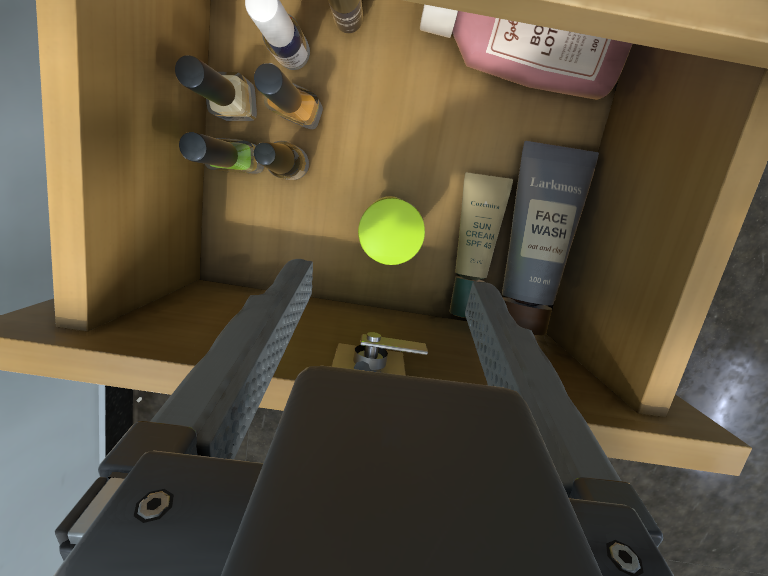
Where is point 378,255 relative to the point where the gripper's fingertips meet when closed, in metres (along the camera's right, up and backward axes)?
(-0.006, 0.019, -0.050)

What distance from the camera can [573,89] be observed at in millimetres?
255

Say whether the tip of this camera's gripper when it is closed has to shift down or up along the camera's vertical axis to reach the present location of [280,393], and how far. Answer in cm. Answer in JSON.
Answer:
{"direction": "down", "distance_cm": 5.2}

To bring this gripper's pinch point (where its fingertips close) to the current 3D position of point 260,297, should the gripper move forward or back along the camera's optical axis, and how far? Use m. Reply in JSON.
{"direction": "back", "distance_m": 0.041}

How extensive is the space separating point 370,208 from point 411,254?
0.036 m

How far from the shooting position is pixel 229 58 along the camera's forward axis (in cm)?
27.2

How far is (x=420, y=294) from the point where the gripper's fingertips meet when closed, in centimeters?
15.0

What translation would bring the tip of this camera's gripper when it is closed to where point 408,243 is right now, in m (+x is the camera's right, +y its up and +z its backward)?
(0.011, 0.026, -0.048)

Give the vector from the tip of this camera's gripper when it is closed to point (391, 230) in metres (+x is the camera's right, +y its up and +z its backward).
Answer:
(0.001, 0.033, -0.046)

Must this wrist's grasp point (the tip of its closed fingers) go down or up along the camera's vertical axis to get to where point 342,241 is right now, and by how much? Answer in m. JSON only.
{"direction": "up", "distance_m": 0.038}

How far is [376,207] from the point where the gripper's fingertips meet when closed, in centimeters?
6.3

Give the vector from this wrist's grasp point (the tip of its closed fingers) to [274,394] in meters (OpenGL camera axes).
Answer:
(-0.057, -0.053, -0.016)

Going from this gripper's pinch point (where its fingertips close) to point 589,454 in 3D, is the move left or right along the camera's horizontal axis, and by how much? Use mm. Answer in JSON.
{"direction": "right", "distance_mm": 43}

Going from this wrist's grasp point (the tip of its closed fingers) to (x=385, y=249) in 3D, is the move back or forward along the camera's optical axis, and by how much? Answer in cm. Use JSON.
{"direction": "forward", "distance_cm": 4.9}

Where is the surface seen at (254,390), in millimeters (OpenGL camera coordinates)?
(-35, -28, -100)

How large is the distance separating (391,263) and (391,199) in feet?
0.121

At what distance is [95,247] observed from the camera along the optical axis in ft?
0.629

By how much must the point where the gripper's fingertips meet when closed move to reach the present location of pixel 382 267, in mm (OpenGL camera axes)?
(-4, 17, -141)

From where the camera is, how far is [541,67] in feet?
0.805

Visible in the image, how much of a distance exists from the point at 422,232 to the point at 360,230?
0.118ft
